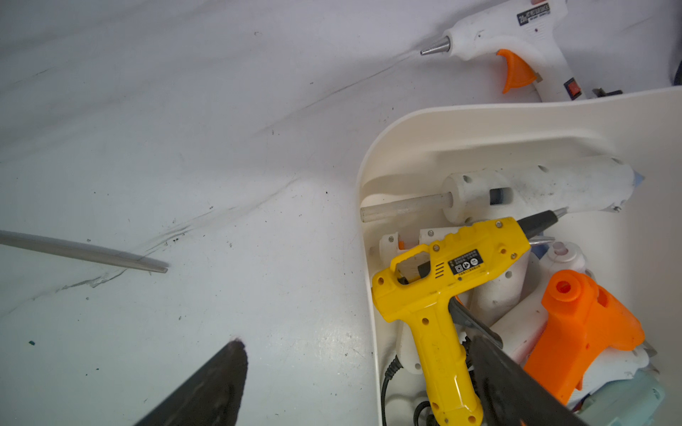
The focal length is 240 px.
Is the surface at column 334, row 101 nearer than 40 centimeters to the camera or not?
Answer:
yes
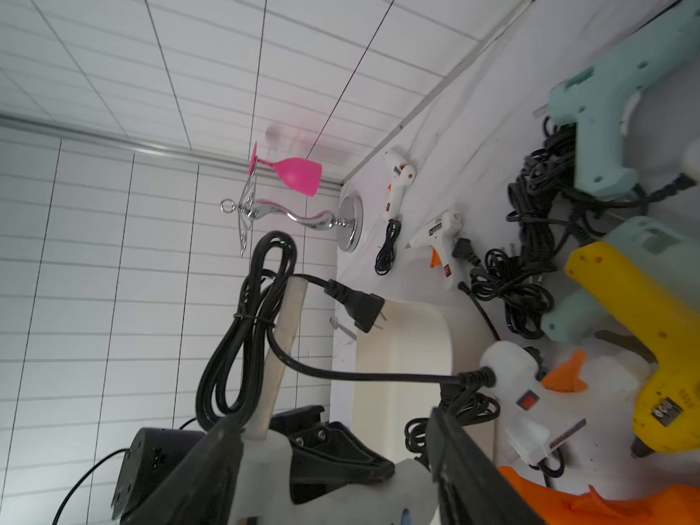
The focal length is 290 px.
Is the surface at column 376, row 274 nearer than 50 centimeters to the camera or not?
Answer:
no
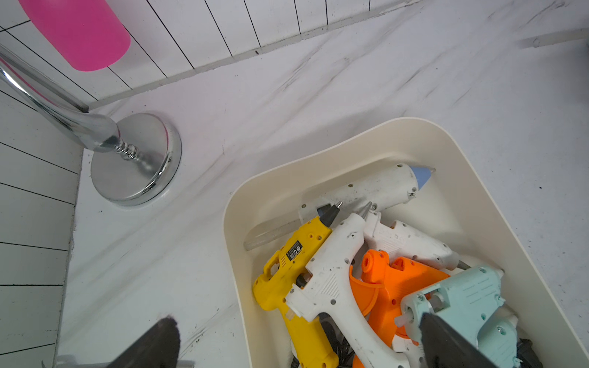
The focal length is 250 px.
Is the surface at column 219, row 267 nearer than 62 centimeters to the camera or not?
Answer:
yes
